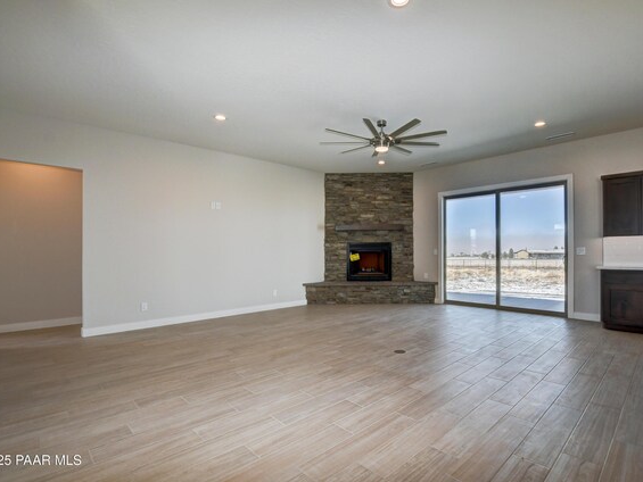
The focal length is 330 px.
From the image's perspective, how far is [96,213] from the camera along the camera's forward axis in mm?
4917

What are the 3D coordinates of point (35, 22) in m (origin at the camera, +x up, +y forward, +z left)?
(1.72, 2.65, 2.23)

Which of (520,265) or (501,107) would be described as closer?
(501,107)

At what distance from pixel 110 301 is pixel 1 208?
7.61 ft

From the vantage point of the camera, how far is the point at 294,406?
2.54 metres

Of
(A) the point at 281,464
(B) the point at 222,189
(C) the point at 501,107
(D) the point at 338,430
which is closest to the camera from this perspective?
(A) the point at 281,464

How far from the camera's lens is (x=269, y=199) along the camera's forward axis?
22.5 ft

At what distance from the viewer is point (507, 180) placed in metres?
6.18

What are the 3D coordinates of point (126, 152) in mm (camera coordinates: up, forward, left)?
(1369, 5190, 3005)

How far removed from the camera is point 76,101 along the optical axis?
4050 millimetres

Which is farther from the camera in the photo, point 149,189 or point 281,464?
point 149,189

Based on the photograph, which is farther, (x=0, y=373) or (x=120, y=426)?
(x=0, y=373)

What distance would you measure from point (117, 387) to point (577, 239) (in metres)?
6.74

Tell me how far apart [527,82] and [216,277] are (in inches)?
215

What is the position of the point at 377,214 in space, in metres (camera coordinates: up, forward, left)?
(0.63, 7.67, -1.34)

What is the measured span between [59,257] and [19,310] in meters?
0.96

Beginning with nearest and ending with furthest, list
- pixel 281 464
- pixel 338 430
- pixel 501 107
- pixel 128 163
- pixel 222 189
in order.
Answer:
1. pixel 281 464
2. pixel 338 430
3. pixel 501 107
4. pixel 128 163
5. pixel 222 189

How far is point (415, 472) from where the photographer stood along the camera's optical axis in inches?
68.5

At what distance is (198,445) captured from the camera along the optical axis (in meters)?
2.06

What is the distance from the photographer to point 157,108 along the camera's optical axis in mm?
4240

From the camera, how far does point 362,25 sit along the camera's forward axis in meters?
2.57

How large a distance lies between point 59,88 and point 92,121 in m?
1.01

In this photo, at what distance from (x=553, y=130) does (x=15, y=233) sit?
852 centimetres
